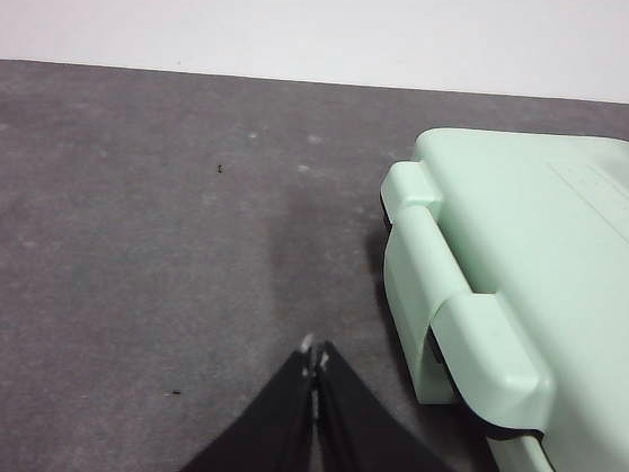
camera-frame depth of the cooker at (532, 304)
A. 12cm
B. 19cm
B.
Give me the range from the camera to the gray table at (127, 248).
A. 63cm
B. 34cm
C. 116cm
B.
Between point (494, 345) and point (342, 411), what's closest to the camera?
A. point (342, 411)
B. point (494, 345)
A.
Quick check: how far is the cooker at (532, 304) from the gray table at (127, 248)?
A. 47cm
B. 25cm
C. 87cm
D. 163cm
B.
